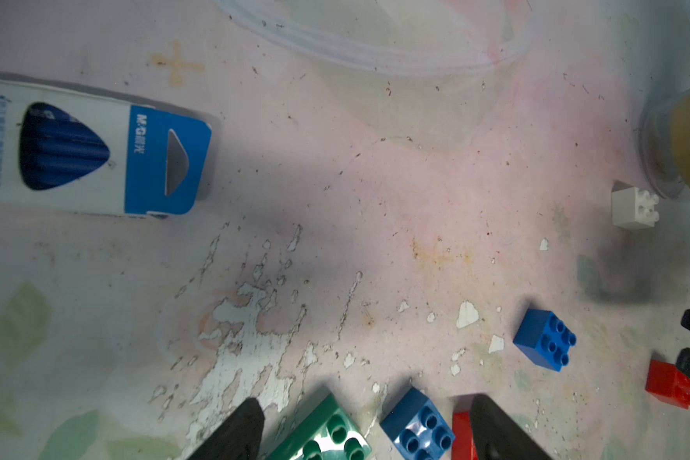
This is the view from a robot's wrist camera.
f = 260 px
[request] Determine whether the red square studded brick at 460,441 is within 25 cm of the end-effector fingertips. (yes/no)
[reply] Yes.
[request] how far is the white square studded brick at 634,206 off the gripper centerline, left or right? Answer in centimeters.
[reply] right by 25.7
[request] Determine whether the long green studded brick at 323,438 is within 3 cm of the end-effector fingertips. (yes/no)
[reply] No.
[request] How much farther forward along the gripper's pointing direction is the white square studded brick at 634,206 than the fingertips? Answer in centimeters.
[reply] 17.8
[request] what sideways move puts the gripper in line with the blue square studded brick at 418,429? Answer in centimeters.
[reply] right by 3.0
[request] Give the depth of the blue square studded brick at 418,429 relative to the camera. Answer in centimeters.
[reply] 15.2
[request] Wrist camera view: which way, up or down, to aim the gripper at the white square studded brick at 634,206?
[reply] up
